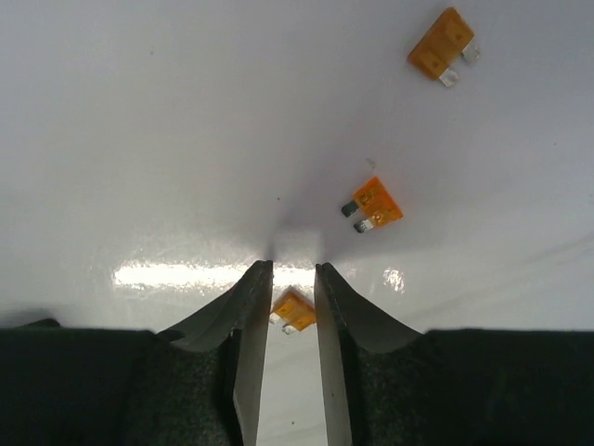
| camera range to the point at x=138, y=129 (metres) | 0.134 |
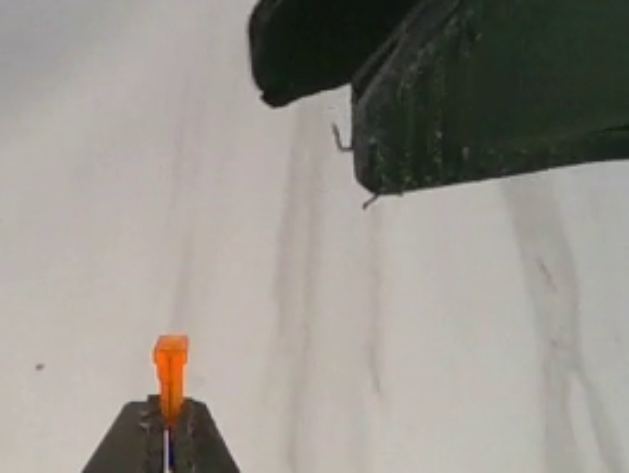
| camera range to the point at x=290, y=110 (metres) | 0.454 |
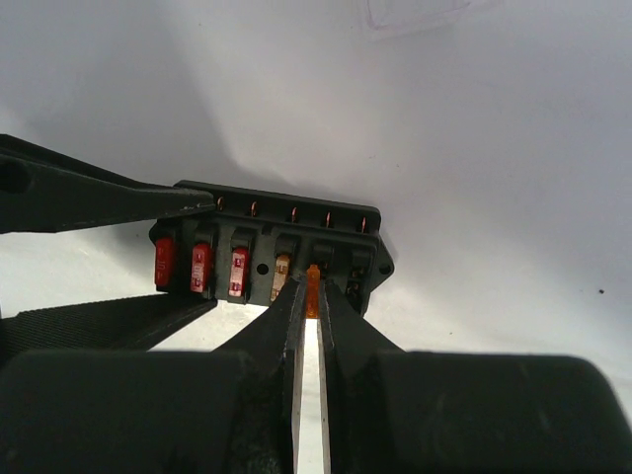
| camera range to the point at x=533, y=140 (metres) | 0.162 |
